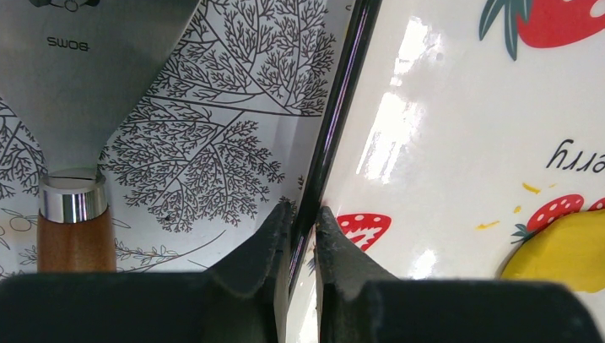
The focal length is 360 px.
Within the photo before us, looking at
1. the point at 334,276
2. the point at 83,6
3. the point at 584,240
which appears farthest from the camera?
the point at 584,240

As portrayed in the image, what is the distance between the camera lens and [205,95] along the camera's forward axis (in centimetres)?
12.8

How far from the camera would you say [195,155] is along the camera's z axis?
139 millimetres

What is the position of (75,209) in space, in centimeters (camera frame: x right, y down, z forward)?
(-7.4, 1.2, 11.9)

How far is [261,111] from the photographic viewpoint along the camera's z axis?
136mm

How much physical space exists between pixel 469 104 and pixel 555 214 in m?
0.10

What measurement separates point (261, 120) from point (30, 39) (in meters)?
0.07

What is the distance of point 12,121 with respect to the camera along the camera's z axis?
0.12m

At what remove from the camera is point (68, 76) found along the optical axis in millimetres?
108

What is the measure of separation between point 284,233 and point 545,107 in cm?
13.0

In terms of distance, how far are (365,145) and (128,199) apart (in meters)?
0.10

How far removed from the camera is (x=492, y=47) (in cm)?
13.6

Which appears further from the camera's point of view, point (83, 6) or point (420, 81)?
point (420, 81)

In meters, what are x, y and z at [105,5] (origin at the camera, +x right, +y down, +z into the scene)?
(-0.057, -0.047, 0.103)

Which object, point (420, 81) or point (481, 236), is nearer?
point (420, 81)

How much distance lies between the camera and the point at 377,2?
11.8 cm

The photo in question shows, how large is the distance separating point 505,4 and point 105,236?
165 mm

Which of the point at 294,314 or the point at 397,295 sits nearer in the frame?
the point at 397,295

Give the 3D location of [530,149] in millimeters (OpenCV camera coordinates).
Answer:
(107, -10, 167)

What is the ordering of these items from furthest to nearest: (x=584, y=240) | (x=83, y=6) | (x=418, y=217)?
1. (x=584, y=240)
2. (x=418, y=217)
3. (x=83, y=6)

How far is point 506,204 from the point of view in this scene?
18.2 centimetres

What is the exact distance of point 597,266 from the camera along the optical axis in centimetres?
22.4

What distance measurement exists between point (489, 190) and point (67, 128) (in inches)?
7.01
